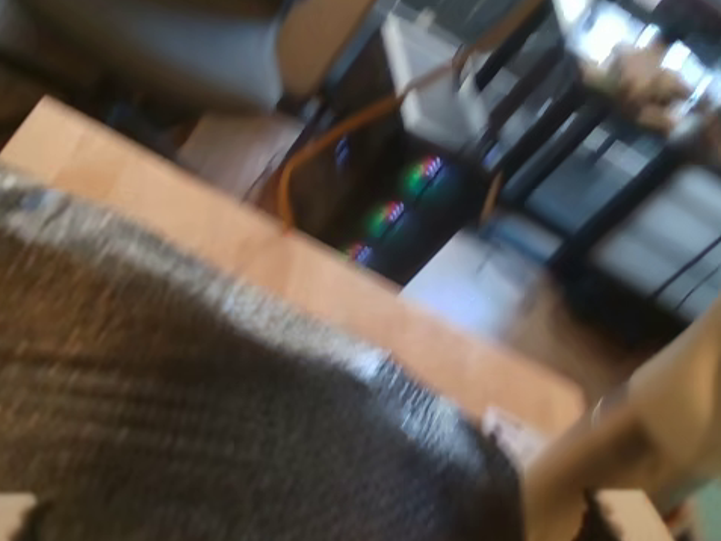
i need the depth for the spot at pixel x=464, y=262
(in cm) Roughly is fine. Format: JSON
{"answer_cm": 265}
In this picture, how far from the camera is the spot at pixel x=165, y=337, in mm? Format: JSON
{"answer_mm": 564}
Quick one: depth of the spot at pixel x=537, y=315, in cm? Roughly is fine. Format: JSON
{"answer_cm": 268}
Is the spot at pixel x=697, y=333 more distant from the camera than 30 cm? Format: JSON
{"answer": true}
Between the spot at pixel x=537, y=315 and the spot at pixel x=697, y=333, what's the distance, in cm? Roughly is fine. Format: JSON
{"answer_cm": 203}
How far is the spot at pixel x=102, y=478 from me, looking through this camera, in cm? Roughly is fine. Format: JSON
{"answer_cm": 48}
